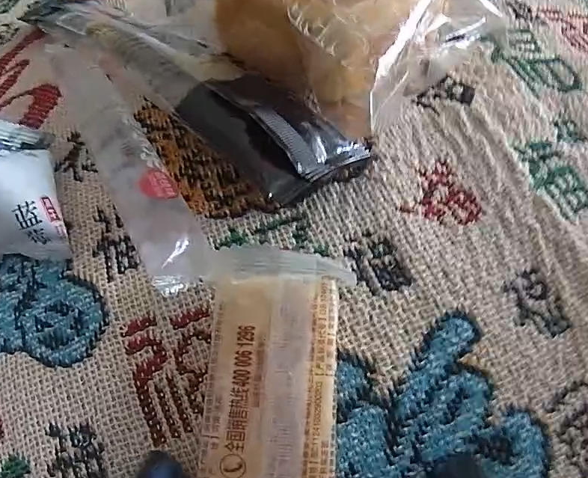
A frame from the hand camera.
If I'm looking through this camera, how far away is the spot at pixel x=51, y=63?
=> 20 cm
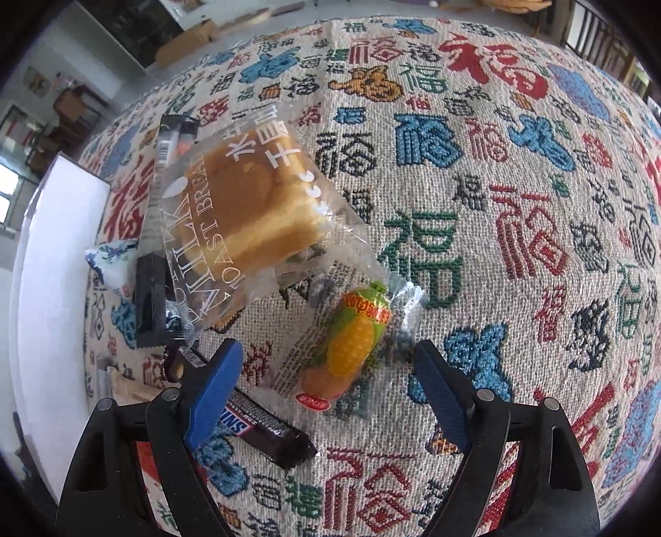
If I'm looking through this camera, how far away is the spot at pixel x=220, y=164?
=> 11 cm
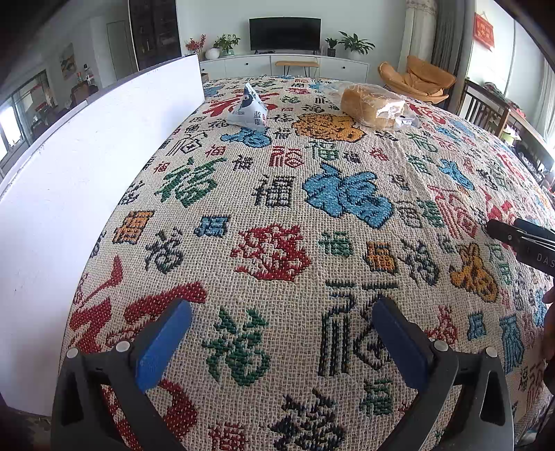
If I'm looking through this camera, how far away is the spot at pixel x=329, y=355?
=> 9 cm
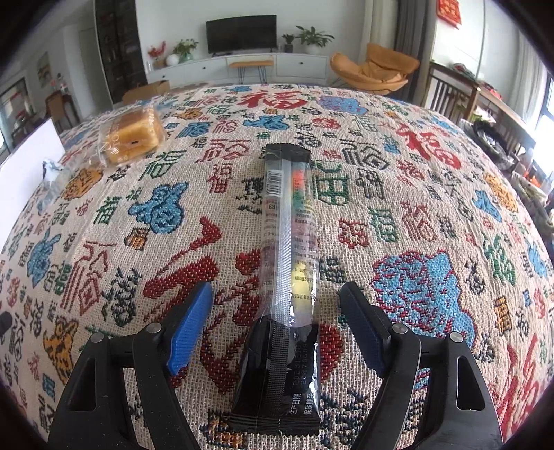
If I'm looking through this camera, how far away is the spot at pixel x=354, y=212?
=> 16 cm
